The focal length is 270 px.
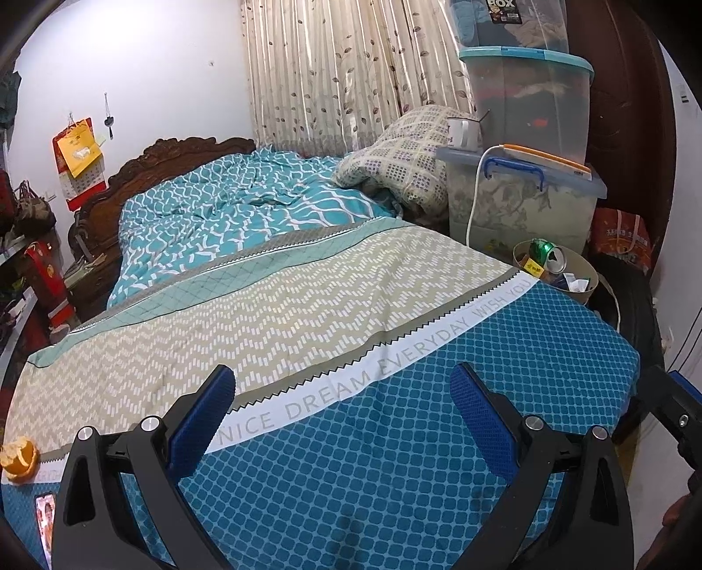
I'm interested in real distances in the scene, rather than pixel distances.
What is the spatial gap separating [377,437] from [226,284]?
1.391 feet

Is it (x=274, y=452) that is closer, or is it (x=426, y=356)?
(x=274, y=452)

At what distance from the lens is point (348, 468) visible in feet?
0.643

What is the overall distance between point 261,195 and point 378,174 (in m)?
0.614

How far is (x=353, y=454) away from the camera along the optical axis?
20.6cm

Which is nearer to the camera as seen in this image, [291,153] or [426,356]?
[426,356]

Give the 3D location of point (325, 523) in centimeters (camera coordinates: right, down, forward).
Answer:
(-1.5, 17.8, 15.4)

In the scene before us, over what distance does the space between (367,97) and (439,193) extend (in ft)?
3.336

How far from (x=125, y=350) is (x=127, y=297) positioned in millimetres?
236

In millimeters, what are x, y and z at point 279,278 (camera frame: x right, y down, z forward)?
(-120, -31, 485)

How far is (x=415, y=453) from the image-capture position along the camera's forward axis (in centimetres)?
19.8

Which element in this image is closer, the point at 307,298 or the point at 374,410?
the point at 374,410

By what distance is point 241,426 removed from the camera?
0.238 m

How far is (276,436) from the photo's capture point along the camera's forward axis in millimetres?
227

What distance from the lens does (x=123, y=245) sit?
1.128 metres

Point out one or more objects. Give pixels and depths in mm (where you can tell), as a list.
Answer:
- duvet (228, 206)
- bed (373, 439): 216 mm

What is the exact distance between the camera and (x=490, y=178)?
21.06 inches

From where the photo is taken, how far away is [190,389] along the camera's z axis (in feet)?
0.933
